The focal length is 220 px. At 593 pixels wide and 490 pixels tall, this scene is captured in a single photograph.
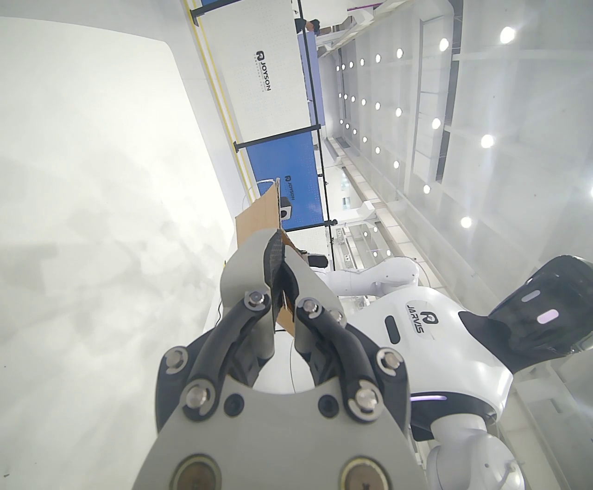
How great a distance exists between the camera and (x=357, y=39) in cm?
608.8

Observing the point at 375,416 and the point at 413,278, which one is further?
the point at 413,278

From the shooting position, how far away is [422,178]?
5506mm

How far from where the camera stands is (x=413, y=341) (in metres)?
0.431

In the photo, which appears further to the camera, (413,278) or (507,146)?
(507,146)

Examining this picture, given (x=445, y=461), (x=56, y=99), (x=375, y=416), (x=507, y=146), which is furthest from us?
(x=507, y=146)

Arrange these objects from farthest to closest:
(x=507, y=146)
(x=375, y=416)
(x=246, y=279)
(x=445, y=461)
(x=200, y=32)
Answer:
(x=507, y=146)
(x=200, y=32)
(x=445, y=461)
(x=246, y=279)
(x=375, y=416)

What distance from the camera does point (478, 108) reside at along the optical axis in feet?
12.543

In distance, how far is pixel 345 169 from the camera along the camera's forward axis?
7413mm

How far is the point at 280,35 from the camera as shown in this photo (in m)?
2.330

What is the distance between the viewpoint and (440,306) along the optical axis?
18.98 inches

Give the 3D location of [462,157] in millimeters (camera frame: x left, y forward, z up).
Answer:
(-3737, 4412, 1900)

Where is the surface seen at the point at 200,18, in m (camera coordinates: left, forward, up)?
(0.913, 2.260, 2.546)

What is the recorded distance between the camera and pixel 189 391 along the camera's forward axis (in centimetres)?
5.9

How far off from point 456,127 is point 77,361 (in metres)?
6.236

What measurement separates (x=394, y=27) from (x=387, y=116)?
2.011 metres

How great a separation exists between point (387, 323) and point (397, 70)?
7.135m

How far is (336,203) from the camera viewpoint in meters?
6.969

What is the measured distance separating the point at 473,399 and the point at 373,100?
8.065 m

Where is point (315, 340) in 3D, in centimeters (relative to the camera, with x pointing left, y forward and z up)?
(-1.2, 8.4, -3.5)

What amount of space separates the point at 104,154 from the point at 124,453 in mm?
434

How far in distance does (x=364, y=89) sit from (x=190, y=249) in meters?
8.377

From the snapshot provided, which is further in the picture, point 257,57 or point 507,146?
point 507,146
